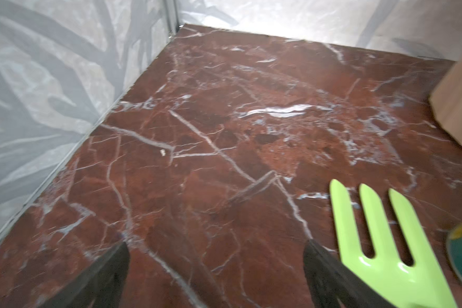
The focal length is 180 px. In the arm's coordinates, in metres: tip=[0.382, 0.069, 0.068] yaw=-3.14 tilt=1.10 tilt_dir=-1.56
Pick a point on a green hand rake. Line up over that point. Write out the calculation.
Green hand rake: at (389, 276)
Where the gripper would land: (215, 262)
Offset right in the image ≈ 0.129 m
Offset up in the image ≈ -0.009 m
Image right, in the arm's axes = (cos(yaw), sin(yaw)) = (cos(-3.14), sin(-3.14)) = (-1.000, -0.002)
Image up, in the arm's axes = (-sin(yaw), cos(yaw)) = (0.002, -1.000)
Move = offset right × image right + offset up × image up = 0.129 × (-1.000, -0.002) + (-0.009) × (0.002, -1.000) = (-0.129, 0.009) m
Target = tip + move = (0.382, 0.069) + (-0.129, 0.009) = (0.253, 0.078) m
Length of the move = √((-0.129)² + 0.009²) = 0.129 m
Lined up before moving (within 0.02 m)? 0.129 ≥ 0.02, so no
